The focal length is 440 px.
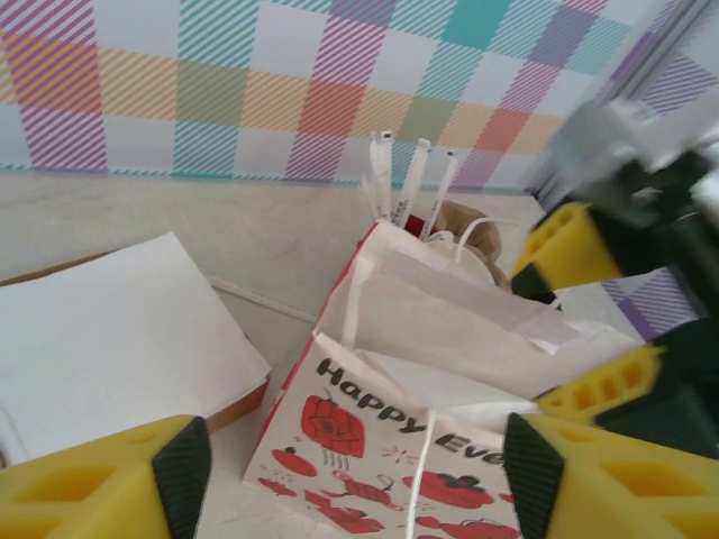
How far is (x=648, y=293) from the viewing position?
0.821m

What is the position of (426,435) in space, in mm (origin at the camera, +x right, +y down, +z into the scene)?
(37, 83, 223)

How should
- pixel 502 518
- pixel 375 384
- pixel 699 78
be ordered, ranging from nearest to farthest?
1. pixel 375 384
2. pixel 502 518
3. pixel 699 78

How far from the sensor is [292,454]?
0.325 meters

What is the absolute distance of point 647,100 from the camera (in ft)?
2.658

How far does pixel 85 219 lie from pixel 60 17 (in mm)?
222

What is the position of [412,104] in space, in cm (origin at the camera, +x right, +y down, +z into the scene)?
(9.6, -26.8, 71.0)

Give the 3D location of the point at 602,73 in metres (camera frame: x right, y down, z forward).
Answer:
(0.454, -0.360, 0.795)

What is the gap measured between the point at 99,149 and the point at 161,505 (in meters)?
0.646

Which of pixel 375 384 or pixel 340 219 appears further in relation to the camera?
pixel 340 219

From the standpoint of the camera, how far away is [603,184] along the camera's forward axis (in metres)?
0.157

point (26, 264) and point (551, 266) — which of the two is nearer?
point (551, 266)

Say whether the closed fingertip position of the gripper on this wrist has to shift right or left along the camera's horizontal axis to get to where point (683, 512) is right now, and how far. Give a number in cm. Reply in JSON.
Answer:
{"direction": "right", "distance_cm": 4.2}

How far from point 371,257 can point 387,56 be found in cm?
43.0

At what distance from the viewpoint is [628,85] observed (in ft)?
2.662

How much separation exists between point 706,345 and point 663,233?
0.173 ft

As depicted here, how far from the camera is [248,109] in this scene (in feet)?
2.046

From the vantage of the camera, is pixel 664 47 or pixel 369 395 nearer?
pixel 369 395

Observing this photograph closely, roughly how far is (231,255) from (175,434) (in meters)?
0.522

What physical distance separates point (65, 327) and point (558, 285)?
40.1cm

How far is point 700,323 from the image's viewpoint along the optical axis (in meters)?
0.157

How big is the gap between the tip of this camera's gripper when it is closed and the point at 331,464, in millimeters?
240

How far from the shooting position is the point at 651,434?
16.5 centimetres

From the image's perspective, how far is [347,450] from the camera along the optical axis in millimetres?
285

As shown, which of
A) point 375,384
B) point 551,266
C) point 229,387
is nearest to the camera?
point 375,384

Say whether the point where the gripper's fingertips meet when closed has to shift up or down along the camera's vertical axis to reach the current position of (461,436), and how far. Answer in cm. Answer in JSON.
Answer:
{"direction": "down", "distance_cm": 5.1}

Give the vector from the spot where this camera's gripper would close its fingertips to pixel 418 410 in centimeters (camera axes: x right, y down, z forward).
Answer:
(3.3, 3.6, 13.2)
